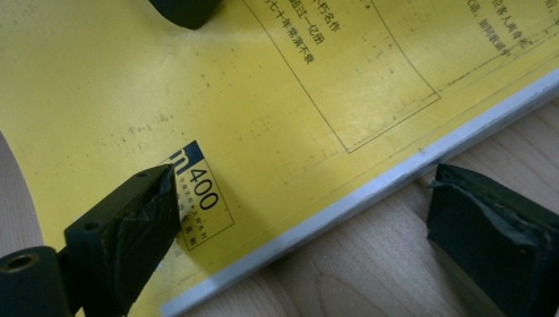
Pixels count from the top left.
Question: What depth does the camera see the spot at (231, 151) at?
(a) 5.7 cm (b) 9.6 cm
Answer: (b) 9.6 cm

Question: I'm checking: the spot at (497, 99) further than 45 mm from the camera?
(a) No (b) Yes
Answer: (b) Yes

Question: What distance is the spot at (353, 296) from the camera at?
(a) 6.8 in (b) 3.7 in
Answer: (b) 3.7 in

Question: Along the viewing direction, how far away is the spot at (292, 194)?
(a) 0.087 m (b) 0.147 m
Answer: (a) 0.087 m

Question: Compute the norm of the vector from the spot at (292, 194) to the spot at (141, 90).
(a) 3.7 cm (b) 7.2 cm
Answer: (b) 7.2 cm

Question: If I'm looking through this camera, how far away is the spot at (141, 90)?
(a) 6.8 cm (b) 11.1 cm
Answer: (b) 11.1 cm

